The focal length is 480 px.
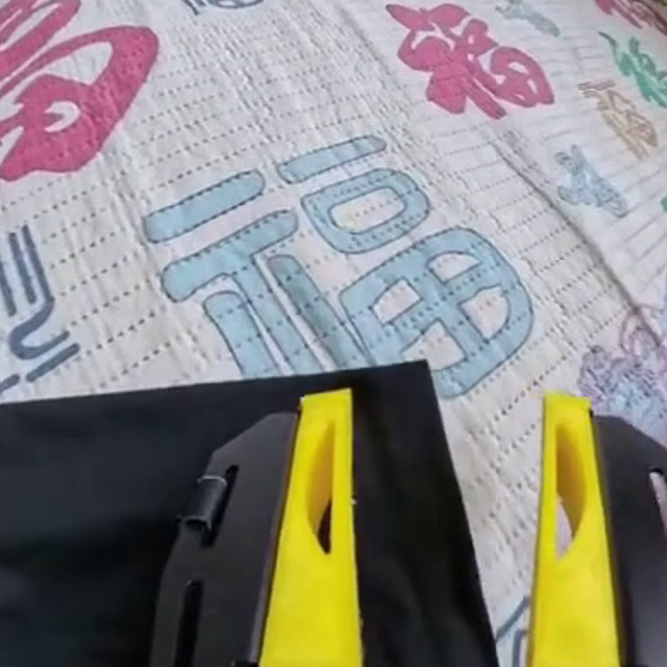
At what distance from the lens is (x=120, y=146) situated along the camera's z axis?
31.3cm

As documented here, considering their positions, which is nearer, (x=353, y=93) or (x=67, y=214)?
(x=67, y=214)

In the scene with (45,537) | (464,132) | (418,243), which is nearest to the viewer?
(45,537)

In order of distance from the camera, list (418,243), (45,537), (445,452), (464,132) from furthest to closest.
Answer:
(464,132)
(418,243)
(445,452)
(45,537)

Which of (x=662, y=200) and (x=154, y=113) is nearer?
(x=154, y=113)

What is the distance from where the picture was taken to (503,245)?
1.112 feet

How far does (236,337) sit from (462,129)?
26.7 centimetres

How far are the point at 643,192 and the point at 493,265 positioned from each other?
0.242 metres

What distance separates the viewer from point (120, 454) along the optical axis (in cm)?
24.2

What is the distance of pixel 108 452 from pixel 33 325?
84 millimetres

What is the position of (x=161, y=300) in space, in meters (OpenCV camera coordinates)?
(-0.099, -0.020, 0.273)

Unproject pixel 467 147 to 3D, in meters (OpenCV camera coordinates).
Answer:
(0.106, -0.158, 0.379)

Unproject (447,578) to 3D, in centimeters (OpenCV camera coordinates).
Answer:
(6.1, 14.1, 24.7)

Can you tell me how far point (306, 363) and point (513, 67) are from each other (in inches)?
16.16

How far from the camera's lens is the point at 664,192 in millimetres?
431

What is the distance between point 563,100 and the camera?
452mm

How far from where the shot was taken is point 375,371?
0.912 ft

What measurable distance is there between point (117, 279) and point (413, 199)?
0.672 feet

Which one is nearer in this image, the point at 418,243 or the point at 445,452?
the point at 445,452

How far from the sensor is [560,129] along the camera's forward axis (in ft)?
1.391

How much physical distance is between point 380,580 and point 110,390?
0.179 meters

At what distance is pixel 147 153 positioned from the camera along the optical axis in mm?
314

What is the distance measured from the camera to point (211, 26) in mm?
387
